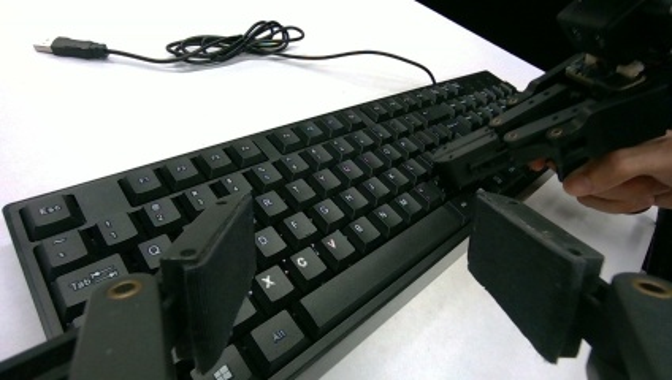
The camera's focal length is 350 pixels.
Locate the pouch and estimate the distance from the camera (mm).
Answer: I'd need a view that shows the pouch, and this one doesn't.
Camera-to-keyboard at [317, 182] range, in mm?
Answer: 196mm
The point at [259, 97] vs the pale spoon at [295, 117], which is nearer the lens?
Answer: This image doesn't seem to have a pale spoon in it.
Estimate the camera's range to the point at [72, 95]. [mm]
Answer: 229mm
